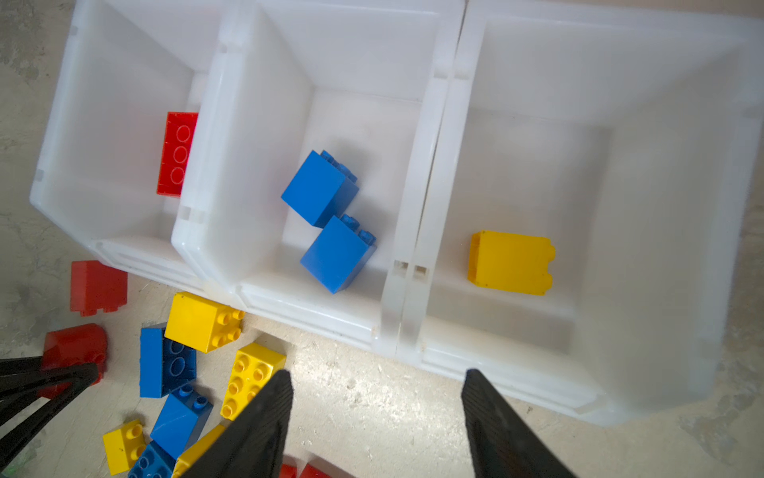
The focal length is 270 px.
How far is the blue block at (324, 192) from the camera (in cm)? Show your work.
Physical size ≈ 4.0 cm
Edges: (297, 172), (346, 208)
Size in the image = sqrt((346 - 297)^2 + (208 - 172)^2) = 61 px
Distance from the camera = focal length * physical size / size in the image = 270 * 4.0 / 61 = 17.7 cm
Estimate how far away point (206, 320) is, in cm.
19.5
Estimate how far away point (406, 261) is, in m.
0.125
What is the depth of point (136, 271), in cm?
20.4
